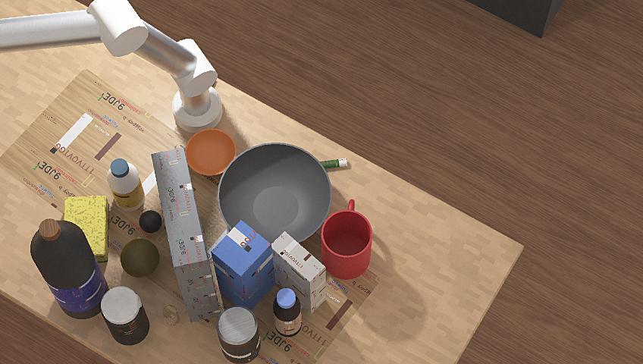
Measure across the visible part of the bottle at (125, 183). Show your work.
Actual size ≈ 5.1 cm
Opposite edges: (111, 189), (139, 179)
Size in the image = √((139 - 111)² + (189 - 179)²) = 30 px
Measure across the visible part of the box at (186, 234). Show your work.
Actual size ≈ 5.3 cm
Opposite edges: (168, 238), (202, 231)
Size in the image = √((202 - 168)² + (238 - 231)²) = 35 px
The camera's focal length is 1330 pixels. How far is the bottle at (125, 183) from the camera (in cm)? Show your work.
Depth = focal length × actual size / size in the image = 1330 × 5.1 / 30 = 226.1 cm
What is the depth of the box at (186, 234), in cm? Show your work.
Depth = focal length × actual size / size in the image = 1330 × 5.3 / 35 = 201.4 cm
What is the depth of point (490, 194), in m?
3.270
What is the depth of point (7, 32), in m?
2.003
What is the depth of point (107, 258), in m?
2.288
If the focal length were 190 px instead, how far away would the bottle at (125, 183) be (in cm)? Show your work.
Depth = focal length × actual size / size in the image = 190 × 5.1 / 30 = 32.3 cm
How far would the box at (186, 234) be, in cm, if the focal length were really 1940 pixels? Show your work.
Depth = focal length × actual size / size in the image = 1940 × 5.3 / 35 = 293.8 cm
